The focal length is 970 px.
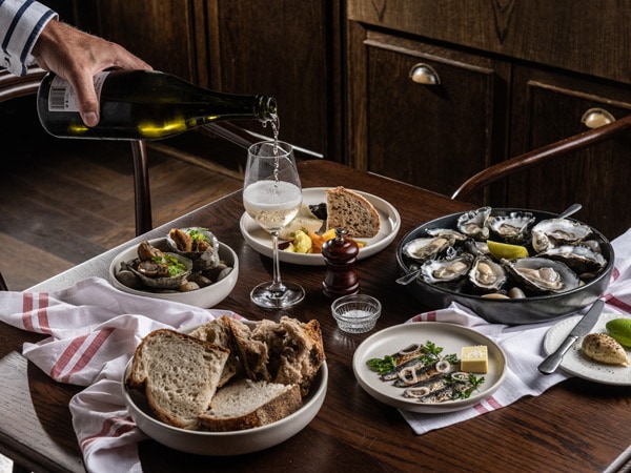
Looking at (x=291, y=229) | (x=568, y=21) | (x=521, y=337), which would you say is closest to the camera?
(x=521, y=337)

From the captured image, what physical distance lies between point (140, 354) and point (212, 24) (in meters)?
2.69

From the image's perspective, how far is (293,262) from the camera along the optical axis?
64.9 inches

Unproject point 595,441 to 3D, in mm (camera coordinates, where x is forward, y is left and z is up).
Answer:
(1184, -343, -252)

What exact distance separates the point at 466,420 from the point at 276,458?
25cm

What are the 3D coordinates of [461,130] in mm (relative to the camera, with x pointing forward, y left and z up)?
(3014, -454, 330)

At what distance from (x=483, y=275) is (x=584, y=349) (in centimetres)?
22

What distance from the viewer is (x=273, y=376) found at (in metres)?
1.27

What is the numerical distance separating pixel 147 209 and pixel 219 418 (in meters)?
1.03

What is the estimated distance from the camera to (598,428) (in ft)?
3.97

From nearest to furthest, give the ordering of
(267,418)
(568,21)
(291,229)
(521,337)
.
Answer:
(267,418) < (521,337) < (291,229) < (568,21)

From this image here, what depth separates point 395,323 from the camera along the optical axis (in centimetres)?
147

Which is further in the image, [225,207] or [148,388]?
[225,207]

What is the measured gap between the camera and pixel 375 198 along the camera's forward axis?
184 centimetres

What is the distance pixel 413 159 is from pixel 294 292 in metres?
1.71

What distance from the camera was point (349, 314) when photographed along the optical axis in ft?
4.89

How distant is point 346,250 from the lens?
5.02 ft

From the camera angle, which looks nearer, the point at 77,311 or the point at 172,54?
the point at 77,311

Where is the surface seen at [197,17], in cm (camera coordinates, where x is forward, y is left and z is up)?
(381, 47, 86)

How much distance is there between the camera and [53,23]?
1.68 meters

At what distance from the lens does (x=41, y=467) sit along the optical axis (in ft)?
4.00

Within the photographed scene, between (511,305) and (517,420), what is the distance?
0.24 m
